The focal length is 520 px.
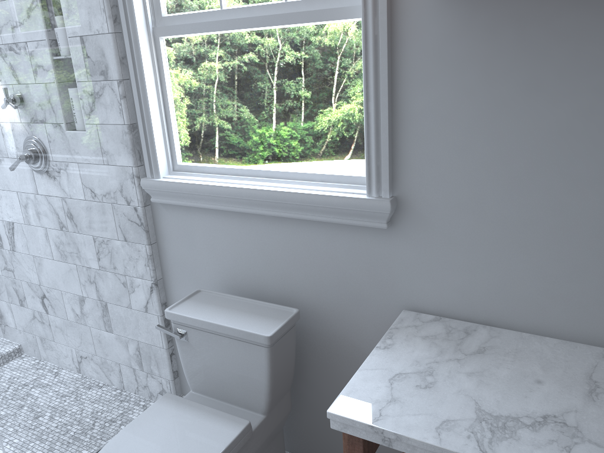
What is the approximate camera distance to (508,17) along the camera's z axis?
1.27 metres

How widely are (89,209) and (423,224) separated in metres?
3.60

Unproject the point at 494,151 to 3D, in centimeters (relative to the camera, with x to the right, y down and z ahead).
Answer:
(51, -20, 138)

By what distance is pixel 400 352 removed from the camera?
56.2 inches

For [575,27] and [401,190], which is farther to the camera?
[401,190]

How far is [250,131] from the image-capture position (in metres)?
13.7

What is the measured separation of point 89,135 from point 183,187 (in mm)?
3124

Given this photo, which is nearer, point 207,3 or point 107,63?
point 107,63

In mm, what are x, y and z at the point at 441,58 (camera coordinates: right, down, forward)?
(366, -442, 1372)

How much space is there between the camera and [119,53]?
189cm

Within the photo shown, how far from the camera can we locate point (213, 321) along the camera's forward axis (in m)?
1.73

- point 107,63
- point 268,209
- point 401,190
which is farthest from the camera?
point 107,63

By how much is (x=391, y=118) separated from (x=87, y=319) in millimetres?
3580

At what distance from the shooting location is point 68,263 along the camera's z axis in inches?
168

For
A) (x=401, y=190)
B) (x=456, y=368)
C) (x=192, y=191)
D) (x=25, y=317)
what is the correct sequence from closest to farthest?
(x=456, y=368) < (x=401, y=190) < (x=192, y=191) < (x=25, y=317)

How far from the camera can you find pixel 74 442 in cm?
370

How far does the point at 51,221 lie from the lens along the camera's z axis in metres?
4.31

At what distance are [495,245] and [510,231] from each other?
2.3 inches

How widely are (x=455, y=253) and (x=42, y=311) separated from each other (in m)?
3.75

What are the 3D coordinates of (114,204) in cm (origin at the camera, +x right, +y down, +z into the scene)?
(-162, -19, 453)

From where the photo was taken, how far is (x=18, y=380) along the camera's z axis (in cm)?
395

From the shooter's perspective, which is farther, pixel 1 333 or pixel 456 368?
pixel 1 333

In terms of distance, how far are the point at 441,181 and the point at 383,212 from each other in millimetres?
188
